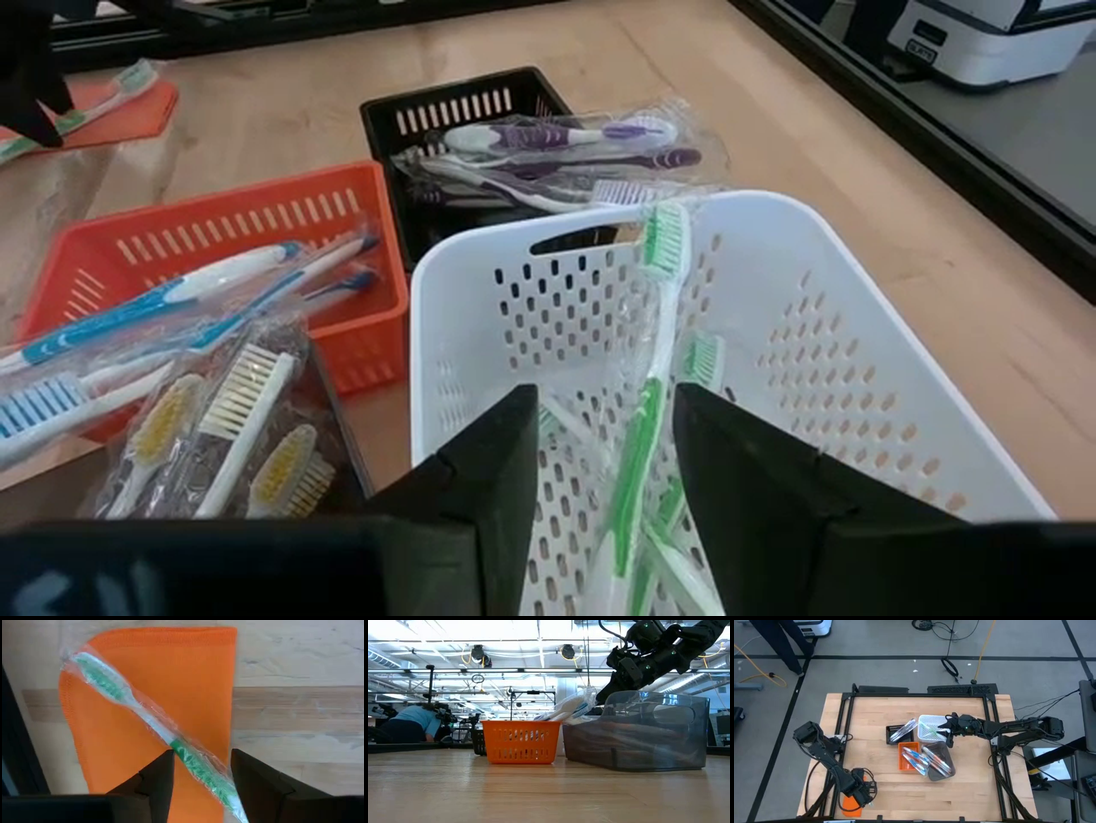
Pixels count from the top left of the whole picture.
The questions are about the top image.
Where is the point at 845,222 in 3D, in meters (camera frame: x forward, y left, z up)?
(0.322, -0.173, 0.053)

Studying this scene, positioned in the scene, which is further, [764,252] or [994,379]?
[994,379]

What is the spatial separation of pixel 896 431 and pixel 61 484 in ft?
0.860

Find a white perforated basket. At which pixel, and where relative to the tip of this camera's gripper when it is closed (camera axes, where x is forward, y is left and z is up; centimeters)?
(822, 326), offset (8.8, -8.7, 1.3)

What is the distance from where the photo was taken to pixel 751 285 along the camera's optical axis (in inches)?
9.05

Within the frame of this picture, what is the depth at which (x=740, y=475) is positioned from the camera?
7.6 centimetres

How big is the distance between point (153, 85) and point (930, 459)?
0.584 meters

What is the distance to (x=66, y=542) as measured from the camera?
0.113 feet

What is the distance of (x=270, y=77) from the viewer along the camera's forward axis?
0.470 meters

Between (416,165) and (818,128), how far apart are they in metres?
0.277

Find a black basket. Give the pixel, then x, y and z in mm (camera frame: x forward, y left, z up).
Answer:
(429,117), at (343, 75, 121)

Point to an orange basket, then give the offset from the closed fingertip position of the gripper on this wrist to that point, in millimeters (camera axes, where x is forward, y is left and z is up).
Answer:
(204, 239), offset (171, 187, 55)

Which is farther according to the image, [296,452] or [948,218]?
[948,218]

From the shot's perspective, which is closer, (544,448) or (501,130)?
(544,448)

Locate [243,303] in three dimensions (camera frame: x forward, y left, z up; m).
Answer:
(0.230, 0.128, 0.003)

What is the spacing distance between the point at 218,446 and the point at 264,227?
15.6 centimetres

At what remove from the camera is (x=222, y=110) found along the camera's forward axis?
17.29 inches

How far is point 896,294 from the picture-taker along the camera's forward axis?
0.284 meters

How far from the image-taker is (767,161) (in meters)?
0.364

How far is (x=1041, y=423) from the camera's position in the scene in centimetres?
23.4
